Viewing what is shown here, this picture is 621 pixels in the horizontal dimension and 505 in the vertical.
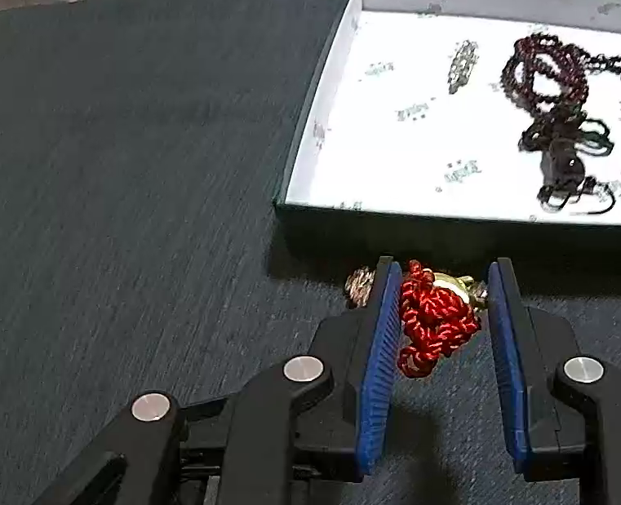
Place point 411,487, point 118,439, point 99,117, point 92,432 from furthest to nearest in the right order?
point 99,117 → point 92,432 → point 411,487 → point 118,439

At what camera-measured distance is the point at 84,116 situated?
28.1 cm

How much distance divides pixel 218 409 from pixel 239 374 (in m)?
0.102

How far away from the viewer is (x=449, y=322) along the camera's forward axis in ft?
0.384

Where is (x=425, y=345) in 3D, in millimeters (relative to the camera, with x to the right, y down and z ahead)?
(26, 23, 118)

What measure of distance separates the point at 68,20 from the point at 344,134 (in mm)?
287

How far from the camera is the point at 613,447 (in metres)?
0.059

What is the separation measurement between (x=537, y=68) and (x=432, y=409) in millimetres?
202

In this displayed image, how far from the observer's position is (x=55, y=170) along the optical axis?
10.11 inches

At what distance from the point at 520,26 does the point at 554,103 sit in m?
0.093

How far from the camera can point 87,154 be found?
26.1 centimetres

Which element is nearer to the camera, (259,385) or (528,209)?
(259,385)

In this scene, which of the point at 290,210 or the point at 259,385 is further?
the point at 290,210

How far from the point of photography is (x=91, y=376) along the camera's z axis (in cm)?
18.7

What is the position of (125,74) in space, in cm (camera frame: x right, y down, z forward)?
(-12.7, -10.7, 30.0)

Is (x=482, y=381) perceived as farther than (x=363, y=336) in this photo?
Yes

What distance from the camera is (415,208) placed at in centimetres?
21.3

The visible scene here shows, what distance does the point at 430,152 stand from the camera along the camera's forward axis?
23.1 cm

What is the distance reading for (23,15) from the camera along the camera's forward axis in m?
0.386

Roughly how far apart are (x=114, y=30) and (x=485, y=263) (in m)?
0.317

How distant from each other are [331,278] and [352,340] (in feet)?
0.358

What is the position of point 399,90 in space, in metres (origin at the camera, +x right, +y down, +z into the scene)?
(0.047, -0.088, 0.260)

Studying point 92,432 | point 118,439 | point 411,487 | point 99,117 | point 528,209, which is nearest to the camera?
point 118,439
